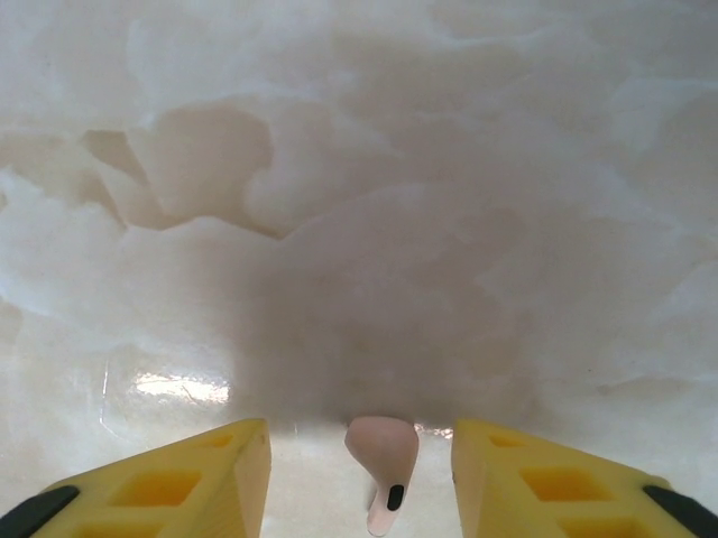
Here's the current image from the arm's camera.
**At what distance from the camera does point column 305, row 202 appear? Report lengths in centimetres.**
9.4 cm

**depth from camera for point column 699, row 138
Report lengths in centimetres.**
8.9 cm

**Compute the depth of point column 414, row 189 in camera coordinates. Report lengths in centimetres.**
9.3 cm

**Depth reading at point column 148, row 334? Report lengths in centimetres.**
10.2 cm

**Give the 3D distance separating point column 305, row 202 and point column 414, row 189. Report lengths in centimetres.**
2.3 cm

